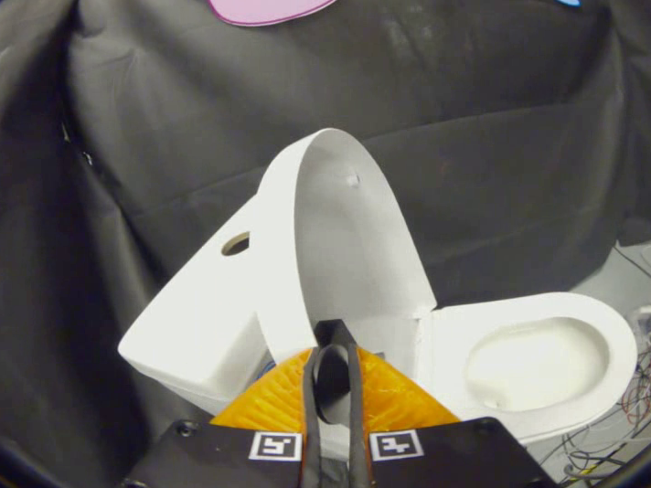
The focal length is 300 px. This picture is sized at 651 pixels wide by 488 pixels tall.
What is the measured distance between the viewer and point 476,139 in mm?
578

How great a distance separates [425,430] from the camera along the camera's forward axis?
66 mm

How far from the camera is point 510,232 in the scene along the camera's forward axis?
2.328 ft

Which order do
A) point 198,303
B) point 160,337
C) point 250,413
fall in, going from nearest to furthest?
point 250,413 → point 160,337 → point 198,303

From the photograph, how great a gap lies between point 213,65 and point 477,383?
812 millimetres

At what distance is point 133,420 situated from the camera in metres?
0.352

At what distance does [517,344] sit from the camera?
17.59 inches

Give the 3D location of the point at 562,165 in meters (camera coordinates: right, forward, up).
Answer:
(0.663, 0.619, 0.249)

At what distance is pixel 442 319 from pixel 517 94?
0.615 metres

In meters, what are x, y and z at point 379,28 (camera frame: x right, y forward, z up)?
(0.099, 0.428, 0.478)

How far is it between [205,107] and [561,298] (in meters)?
0.783

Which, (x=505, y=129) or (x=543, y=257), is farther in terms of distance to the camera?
(x=543, y=257)

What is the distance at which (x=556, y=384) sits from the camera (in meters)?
0.357

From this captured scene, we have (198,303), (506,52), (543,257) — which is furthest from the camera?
(543,257)

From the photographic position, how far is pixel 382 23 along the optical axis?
1.378ft

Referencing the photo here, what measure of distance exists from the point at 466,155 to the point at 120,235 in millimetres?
748

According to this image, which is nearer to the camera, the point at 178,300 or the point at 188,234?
the point at 178,300

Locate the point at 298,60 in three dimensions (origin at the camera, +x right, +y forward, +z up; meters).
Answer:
(-0.055, 0.460, 0.391)

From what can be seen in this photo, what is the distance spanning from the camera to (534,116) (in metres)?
0.548

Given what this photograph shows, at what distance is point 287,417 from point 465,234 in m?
0.728

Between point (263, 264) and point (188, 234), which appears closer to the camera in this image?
point (263, 264)

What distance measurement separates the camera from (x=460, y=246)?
722mm

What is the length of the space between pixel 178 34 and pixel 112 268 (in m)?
0.521
